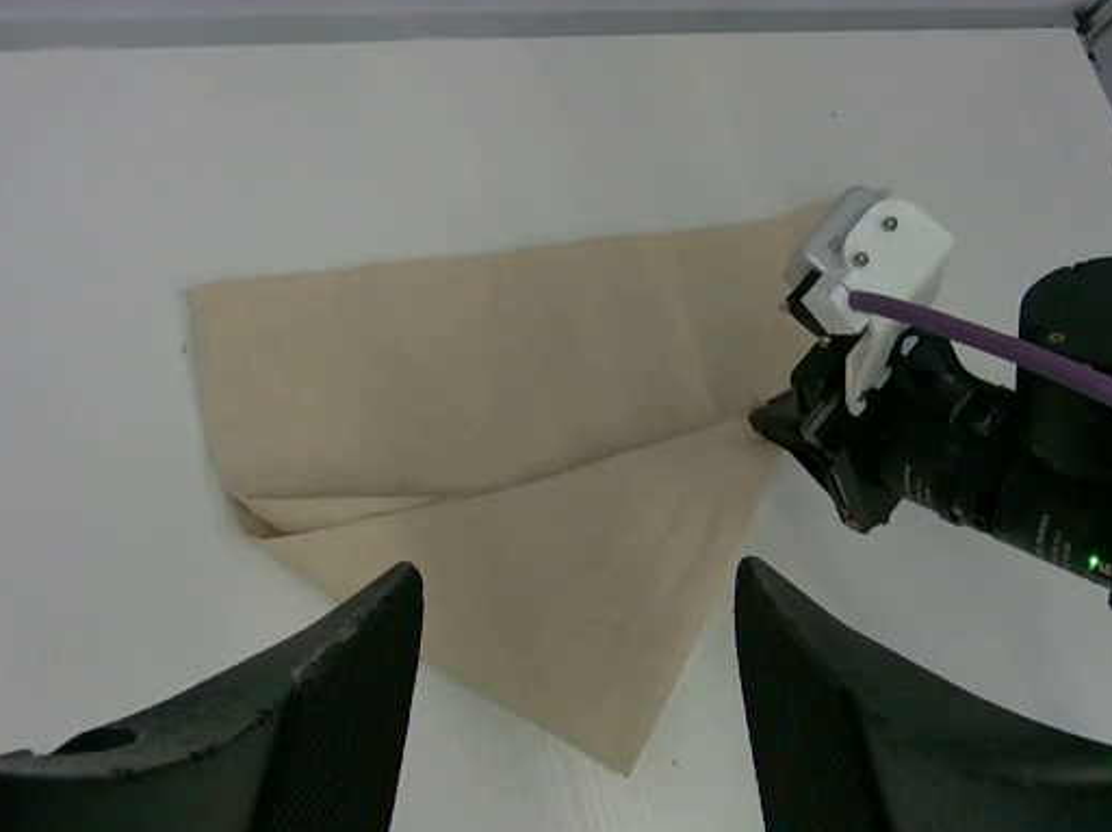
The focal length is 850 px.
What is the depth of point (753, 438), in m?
0.55
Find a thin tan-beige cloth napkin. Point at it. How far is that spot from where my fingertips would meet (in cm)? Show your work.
Where the fingertips would meet: pixel (570, 568), depth ≈ 14.9 cm
Thin tan-beige cloth napkin: pixel (516, 423), depth ≈ 50.9 cm
Forward = object depth - fingertip depth = 50.9 - 14.9 = 36.0 cm
Right of the fingertips ≈ -3.6 cm
Down from the fingertips ≈ -4.1 cm
Straight-line distance = √(forward² + right² + down²) = √(36.0² + (-3.6)² + (-4.1)²) = 36.4 cm
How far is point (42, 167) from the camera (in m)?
0.48
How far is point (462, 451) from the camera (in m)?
0.49
